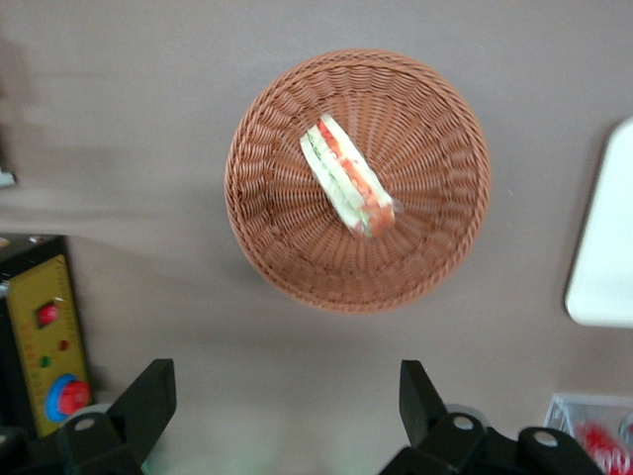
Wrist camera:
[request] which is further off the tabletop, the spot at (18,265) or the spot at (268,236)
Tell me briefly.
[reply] It's the spot at (18,265).
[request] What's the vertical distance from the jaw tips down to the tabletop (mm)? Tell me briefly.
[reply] The tips are 336 millimetres up.
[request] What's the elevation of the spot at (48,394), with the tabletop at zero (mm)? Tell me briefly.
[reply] Its height is 89 millimetres.
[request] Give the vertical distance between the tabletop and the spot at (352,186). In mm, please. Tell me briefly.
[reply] Its height is 112 millimetres.
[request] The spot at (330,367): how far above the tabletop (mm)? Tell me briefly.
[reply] Its height is 0 millimetres.
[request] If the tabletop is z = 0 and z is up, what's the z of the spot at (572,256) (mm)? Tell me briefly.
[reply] It's 0 millimetres up.
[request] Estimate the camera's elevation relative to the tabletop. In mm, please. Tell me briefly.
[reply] The camera is at 476 millimetres.
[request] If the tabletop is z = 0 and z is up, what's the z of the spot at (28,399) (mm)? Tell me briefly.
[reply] Its height is 114 millimetres.
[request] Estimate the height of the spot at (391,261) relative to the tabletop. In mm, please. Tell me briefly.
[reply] It's 17 millimetres up.
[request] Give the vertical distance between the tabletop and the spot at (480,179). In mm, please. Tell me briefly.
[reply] It's 59 millimetres up.
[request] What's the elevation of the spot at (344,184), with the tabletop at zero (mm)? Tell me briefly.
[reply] Its height is 107 millimetres.
